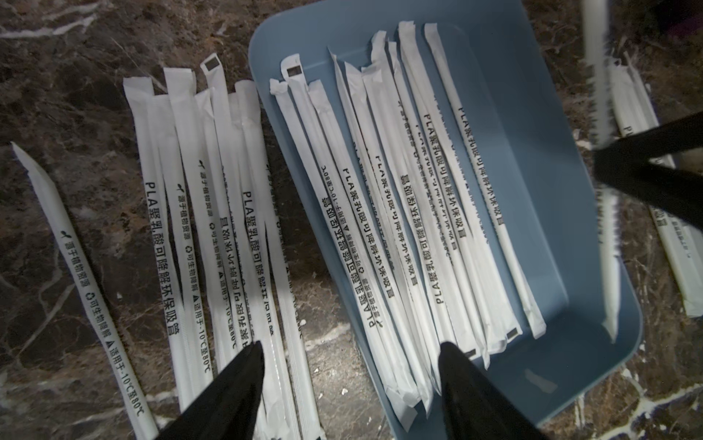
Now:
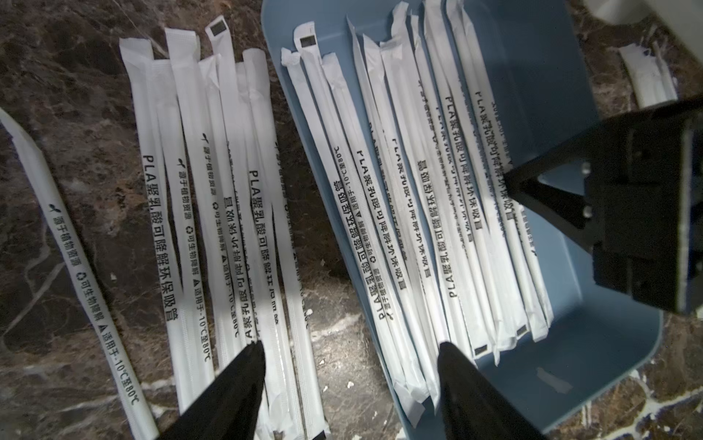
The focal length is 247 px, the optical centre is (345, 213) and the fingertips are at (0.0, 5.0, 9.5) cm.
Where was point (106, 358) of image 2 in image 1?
[113, 372]
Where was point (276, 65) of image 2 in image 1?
[263, 94]
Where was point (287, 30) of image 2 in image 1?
[274, 62]
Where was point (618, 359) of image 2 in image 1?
[605, 355]
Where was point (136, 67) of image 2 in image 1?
[138, 103]
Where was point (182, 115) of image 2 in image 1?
[180, 144]
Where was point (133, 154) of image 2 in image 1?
[136, 181]
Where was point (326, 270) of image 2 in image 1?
[318, 281]
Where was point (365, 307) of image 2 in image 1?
[354, 316]
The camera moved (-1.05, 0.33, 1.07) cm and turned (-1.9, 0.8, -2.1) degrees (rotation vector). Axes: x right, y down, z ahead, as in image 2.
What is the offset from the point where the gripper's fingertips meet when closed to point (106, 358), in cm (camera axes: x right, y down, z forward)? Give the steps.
Same point in image 1: (113, 372)
Lens distortion: small
Corrected for the turn = (113, 372) rotated by (1.9, -0.8, 2.1) degrees = (106, 354)
Shift in y = 354 - 358 = -4 px, too small to triangulate
Depth: about 14.0 cm
Right of the camera: about -13.6 cm
Down from the camera: about 7.7 cm
From the fingertips = (right, down, depth) - fingertips = (-13.6, 7.7, 14.0) - (0.0, 5.0, 9.5) = (-13.6, 2.7, 4.5) cm
Between the fingers? no
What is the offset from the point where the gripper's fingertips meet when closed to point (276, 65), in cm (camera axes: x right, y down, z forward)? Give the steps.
Same point in image 1: (263, 94)
Lens distortion: small
Corrected for the turn = (263, 94) rotated by (1.9, -0.8, 2.1) degrees = (262, 80)
Shift in y = 80 - 65 = 15 px
Pixels from centre = 80 - 213 = -133 px
Depth = (focal length * move down - pixels from centre * move ahead) / shift = (247 * 0.33 - (-133) * 1.07) / 15 = (81.51 - (-142.31)) / 15 = 223.82 / 15 = 14.9 cm
Right of the camera: about -4.1 cm
Down from the camera: about -8.4 cm
From the fingertips = (right, down, depth) - fingertips = (-4.1, -8.4, 14.9) - (0.0, 5.0, 9.5) = (-4.1, -13.4, 5.4) cm
Between the fingers? no
